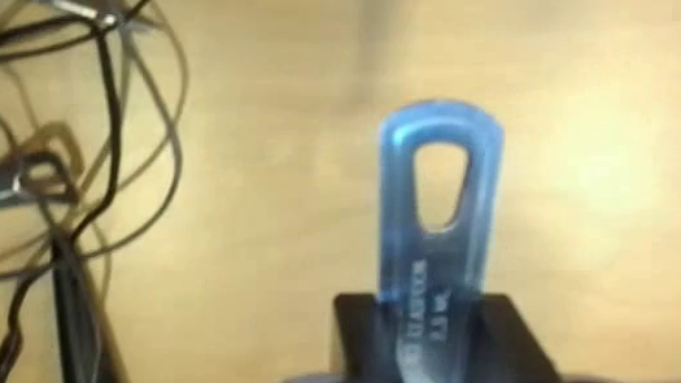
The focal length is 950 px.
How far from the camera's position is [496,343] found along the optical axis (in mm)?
147

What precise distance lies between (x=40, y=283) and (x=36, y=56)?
6.8 centimetres

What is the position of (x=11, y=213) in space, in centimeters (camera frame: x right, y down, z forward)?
(-9.0, 0.6, 25.3)

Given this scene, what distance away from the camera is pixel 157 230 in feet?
0.861

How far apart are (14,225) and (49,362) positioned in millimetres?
48

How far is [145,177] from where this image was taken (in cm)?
25.5

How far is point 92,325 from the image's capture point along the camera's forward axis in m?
0.270

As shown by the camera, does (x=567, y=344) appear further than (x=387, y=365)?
Yes

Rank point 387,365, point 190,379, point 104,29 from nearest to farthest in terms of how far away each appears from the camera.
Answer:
point 387,365 < point 104,29 < point 190,379

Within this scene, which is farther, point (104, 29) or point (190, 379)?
point (190, 379)

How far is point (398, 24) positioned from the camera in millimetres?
244

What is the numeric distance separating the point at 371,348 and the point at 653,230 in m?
0.161

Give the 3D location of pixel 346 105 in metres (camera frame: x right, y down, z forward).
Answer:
(0.001, -0.022, 0.253)

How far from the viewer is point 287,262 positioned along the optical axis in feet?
0.893

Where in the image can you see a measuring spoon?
[437,213]

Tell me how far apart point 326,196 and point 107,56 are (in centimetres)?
7.0

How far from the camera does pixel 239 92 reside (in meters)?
0.247

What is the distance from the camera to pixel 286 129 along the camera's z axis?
253 mm
